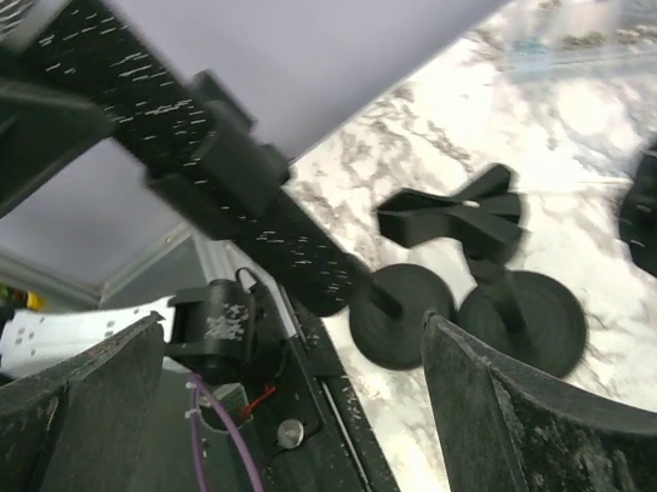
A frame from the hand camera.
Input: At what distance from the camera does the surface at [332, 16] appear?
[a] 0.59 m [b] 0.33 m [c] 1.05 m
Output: a
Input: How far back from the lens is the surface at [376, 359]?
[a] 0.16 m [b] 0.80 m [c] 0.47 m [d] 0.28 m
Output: c
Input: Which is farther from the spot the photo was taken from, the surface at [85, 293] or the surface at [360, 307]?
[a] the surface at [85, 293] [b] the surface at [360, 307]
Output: a
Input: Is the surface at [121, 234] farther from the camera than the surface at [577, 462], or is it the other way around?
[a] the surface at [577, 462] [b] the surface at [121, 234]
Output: b
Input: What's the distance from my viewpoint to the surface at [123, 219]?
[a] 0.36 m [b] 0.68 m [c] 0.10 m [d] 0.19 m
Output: b
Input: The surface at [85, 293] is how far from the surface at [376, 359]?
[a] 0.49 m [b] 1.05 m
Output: a
